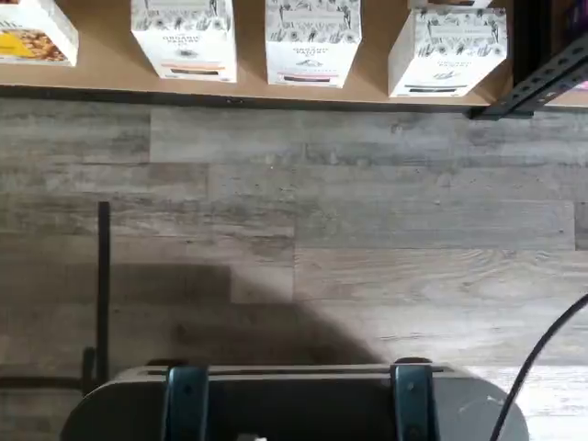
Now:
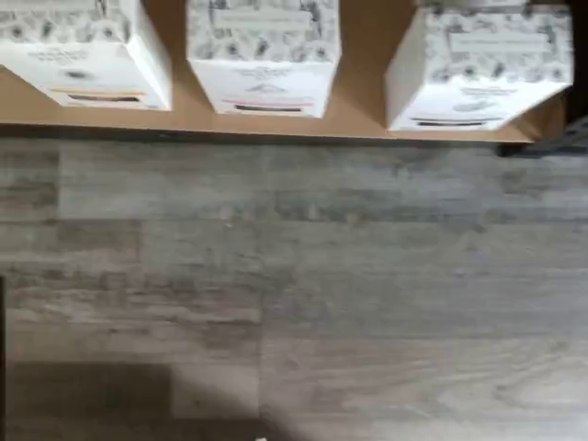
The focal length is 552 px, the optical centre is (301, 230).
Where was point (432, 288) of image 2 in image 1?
[418, 213]
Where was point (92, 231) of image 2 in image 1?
[173, 170]
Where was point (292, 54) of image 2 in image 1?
[331, 38]
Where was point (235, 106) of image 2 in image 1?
[284, 77]
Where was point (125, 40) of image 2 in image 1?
[227, 30]
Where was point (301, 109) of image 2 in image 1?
[330, 80]
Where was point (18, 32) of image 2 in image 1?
[161, 23]
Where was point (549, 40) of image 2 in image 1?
[493, 30]
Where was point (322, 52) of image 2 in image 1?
[350, 37]
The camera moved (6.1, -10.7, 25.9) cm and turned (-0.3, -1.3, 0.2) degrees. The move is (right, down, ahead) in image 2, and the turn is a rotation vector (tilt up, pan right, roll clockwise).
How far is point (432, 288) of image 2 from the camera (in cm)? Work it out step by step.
In image 1: (418, 213)
Lens distortion: small
Without the rotation = (418, 213) rotated by (0.3, 1.3, -0.2) degrees = (431, 210)
Parallax in y = 210 − 288 = -78 px
Pixels from centre = 210 − 230 = -20 px
Depth = (focal length × move down − pixels from centre × move ahead) ÷ parallax = (552 × (-10.7) − (-20) × 25.9) ÷ (-78) = (-5906.4 − (-518)) ÷ (-78) = -5388.4 ÷ (-78) = 69.1 cm
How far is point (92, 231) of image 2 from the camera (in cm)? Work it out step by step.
In image 1: (173, 170)
Lens distortion: small
Without the rotation = (173, 170) rotated by (0.3, 1.3, -0.2) degrees = (186, 168)
Parallax in x = 186 − 92 = 94 px
Pixels from centre = 186 − 301 = -115 px
Depth = (focal length × move right − pixels from centre × move ahead) ÷ parallax = (552 × 6.1 − (-115) × 25.9) ÷ 94 = (3367.2 − (-2978.5)) ÷ 94 = 6345.7 ÷ 94 = 67.5 cm
